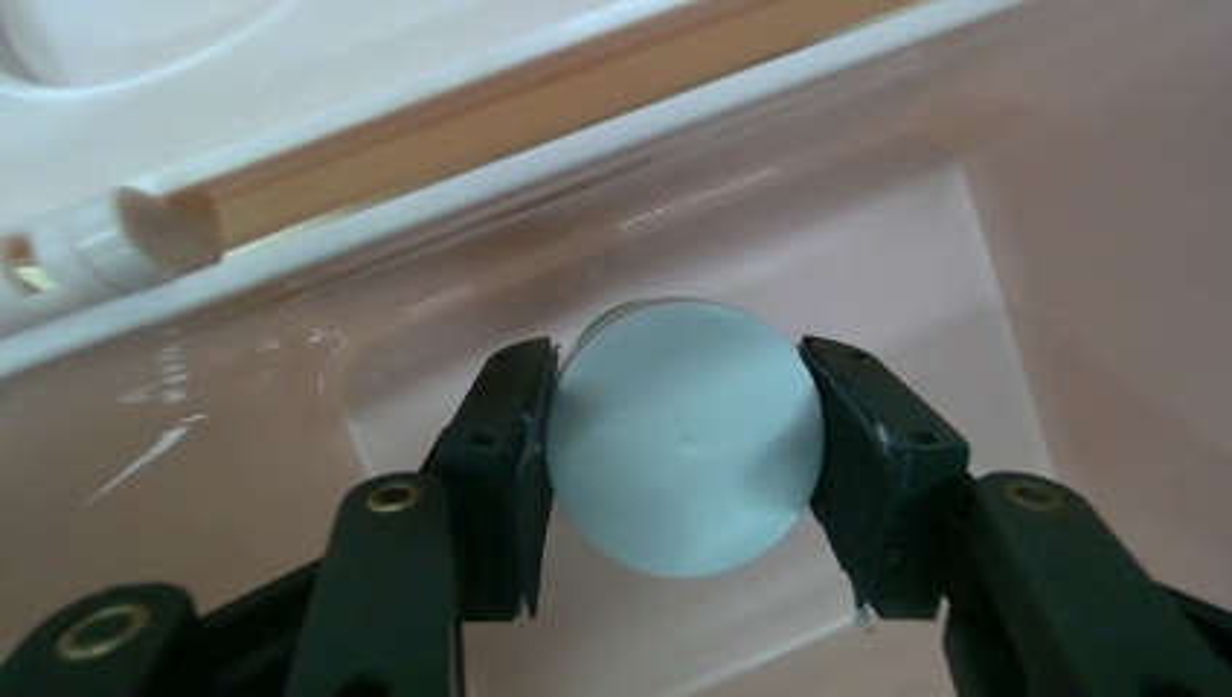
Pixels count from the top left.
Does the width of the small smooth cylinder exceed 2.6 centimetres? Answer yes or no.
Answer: Yes
